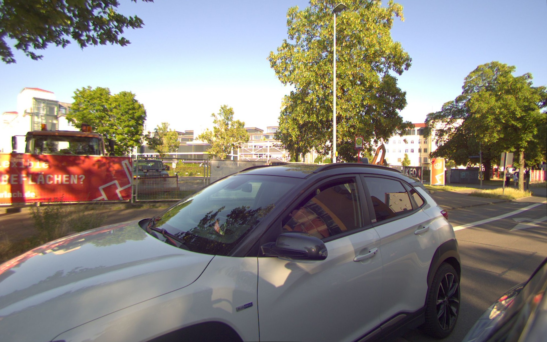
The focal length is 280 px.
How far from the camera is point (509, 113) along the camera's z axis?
778 inches

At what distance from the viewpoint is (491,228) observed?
307 inches

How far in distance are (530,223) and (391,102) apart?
29.5ft

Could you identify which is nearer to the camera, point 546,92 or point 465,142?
point 546,92

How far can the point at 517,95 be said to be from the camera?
72.3 ft

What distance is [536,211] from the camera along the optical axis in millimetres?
11590

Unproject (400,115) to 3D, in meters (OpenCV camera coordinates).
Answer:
(7.70, -2.98, 16.73)

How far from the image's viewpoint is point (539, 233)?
7.06 meters

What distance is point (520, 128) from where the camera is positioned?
68.9 ft

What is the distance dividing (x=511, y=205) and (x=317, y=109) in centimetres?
1061

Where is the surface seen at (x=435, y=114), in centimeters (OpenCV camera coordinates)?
(2285, -704, 3910)

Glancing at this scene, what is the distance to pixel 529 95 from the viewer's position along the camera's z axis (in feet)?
70.8

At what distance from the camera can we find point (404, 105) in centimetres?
1538

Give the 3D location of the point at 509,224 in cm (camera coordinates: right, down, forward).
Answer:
(721, 164, 851)

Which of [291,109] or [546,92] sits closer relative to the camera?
[291,109]

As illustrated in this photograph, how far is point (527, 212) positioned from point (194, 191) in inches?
550

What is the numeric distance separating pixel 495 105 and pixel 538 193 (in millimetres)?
6924

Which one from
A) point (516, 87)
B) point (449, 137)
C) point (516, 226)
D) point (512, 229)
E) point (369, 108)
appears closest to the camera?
point (512, 229)

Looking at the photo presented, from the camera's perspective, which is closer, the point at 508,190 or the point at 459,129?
the point at 508,190

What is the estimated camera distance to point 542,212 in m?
11.2

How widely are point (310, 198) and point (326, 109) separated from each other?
1396 cm

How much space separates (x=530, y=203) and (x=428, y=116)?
27.6 meters

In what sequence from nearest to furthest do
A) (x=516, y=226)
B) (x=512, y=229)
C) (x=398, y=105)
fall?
(x=512, y=229) < (x=516, y=226) < (x=398, y=105)
